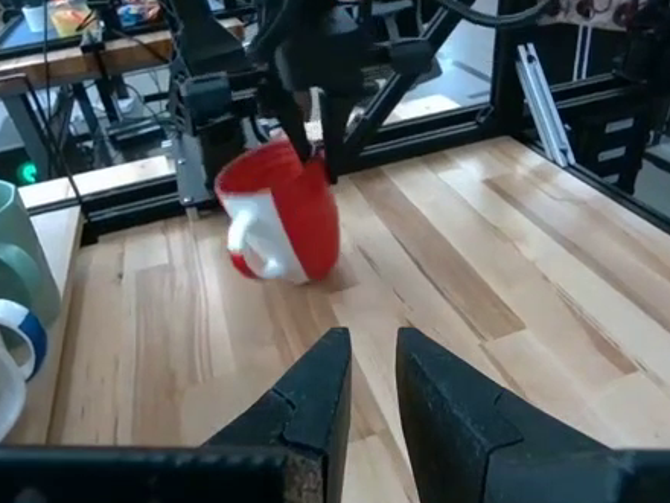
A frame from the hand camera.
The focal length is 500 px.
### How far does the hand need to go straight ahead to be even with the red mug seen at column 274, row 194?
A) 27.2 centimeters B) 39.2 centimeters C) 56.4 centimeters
A

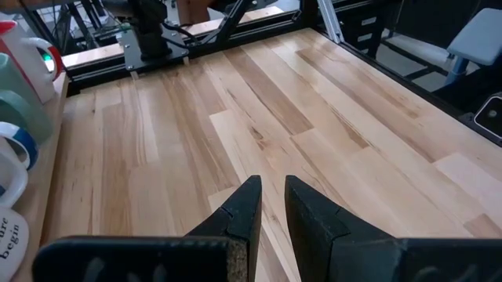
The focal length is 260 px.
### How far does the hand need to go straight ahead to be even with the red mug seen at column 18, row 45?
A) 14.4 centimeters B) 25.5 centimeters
B

